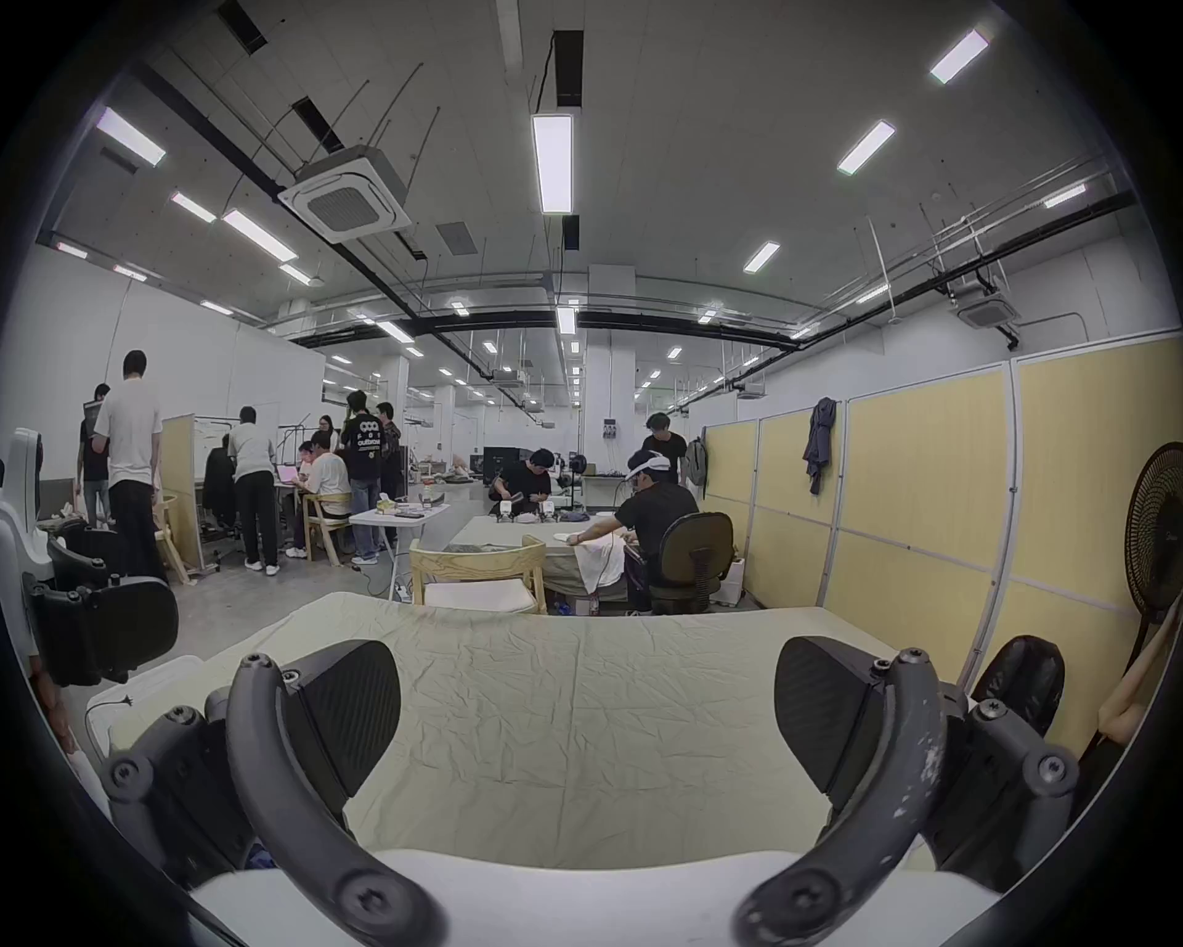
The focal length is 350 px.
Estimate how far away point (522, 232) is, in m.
5.263
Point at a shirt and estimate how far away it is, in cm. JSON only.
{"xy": [650, 511], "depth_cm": 181.5}
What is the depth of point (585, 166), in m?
3.772
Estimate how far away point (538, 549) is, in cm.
132.8
